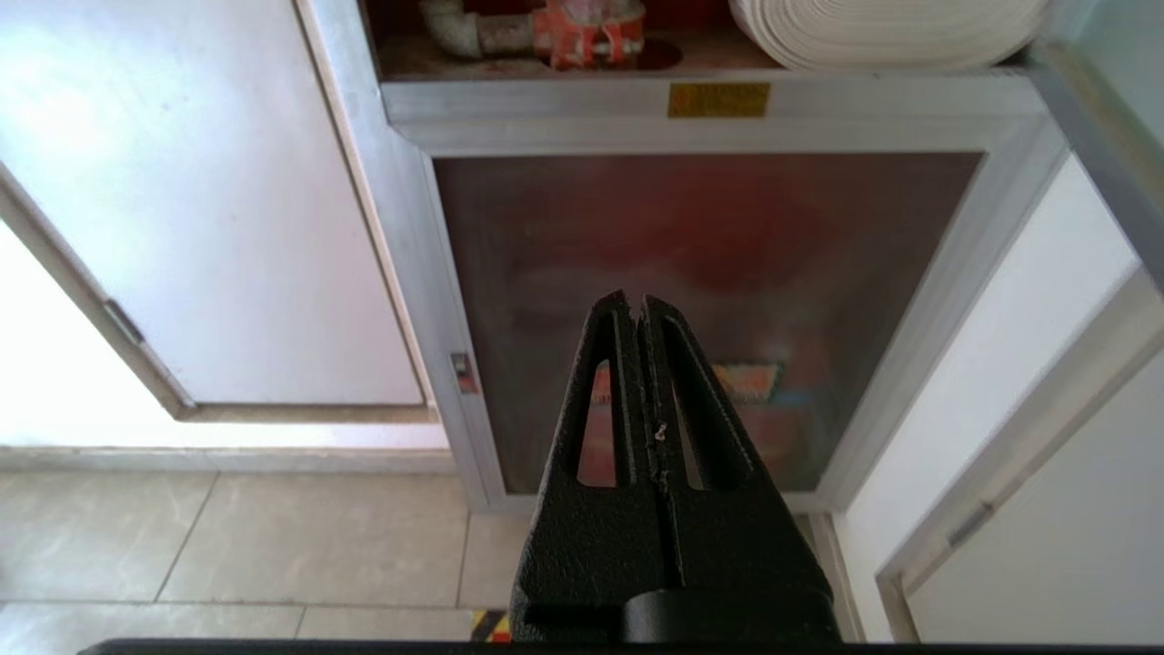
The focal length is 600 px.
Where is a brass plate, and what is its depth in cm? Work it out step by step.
Position in the image: (718, 98)
Endpoints: (668, 100), (767, 100)
Span in the image = 767 - 668 = 99 px
Physical span: about 9.3 cm
Depth = focal length * physical span / span in the image = 600 * 9.3 / 99 = 56.4 cm
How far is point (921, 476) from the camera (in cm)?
84.7
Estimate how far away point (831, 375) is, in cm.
84.0
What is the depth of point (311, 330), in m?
1.090
